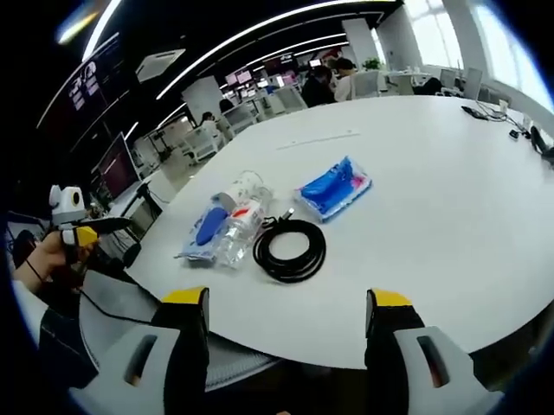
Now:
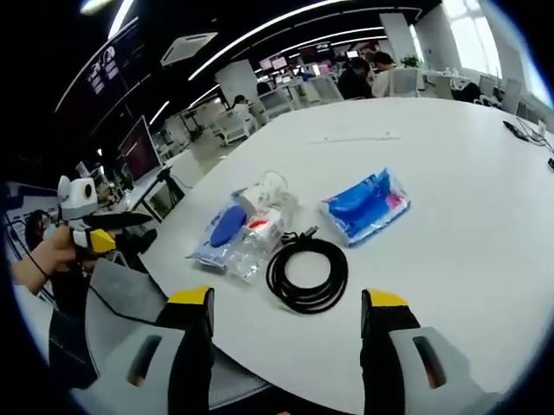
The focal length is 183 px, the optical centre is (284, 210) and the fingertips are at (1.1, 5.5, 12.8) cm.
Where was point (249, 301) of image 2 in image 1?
[239, 282]
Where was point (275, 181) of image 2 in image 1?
[252, 178]
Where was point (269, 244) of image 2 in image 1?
[252, 230]
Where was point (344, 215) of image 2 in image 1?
[316, 198]
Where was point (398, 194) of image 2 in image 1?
[360, 176]
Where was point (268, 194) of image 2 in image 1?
[247, 190]
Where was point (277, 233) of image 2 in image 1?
[258, 220]
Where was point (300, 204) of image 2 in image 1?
[275, 197]
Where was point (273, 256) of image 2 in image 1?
[256, 241]
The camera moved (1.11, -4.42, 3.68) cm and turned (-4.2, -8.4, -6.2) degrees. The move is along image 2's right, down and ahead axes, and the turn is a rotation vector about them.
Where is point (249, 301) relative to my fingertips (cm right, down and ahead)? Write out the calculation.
Same point in image 1: (239, 282)
Lens distortion: too large to triangulate
Depth ≈ 23.9 cm
Right of the camera ≈ -5.1 cm
Down from the camera ≈ 13.2 cm
Offset = (right, down, depth) - fingertips = (-5.1, 13.2, 23.9) - (1.1, 5.5, 12.8) = (-6.2, 7.7, 11.1) cm
Is that point where the fingertips would close? no
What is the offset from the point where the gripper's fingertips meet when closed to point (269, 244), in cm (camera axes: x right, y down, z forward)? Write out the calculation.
Same point in image 1: (252, 230)
Lens distortion: small
With the camera's turn undone = (252, 230) rotated by (4.2, 8.4, 6.2) degrees = (278, 214)
Shift in y = 214 - 244 = -30 px
Pixels from centre = 214 - 210 = 4 px
Depth = (focal length · move down - pixels from centre · move ahead) / shift = (183 · (-4.42) - 4 · 3.68) / (-30) = (-808.86 - 14.72) / (-30) = -823.58 / (-30) = 27.5 cm
Right of the camera = (x - centre x) · depth / focal length = (269 - 284) · 27.5 / 183 = -2.3 cm
Down from the camera = (y - centre y) · depth / focal length = (244 - 210) · 27.5 / 183 = 5.1 cm
Offset = (right, down, depth) - fingertips = (-2.3, 5.1, 27.5) - (1.1, 5.5, 12.8) = (-3.4, -0.4, 14.7) cm
Is that point where the fingertips would close? no
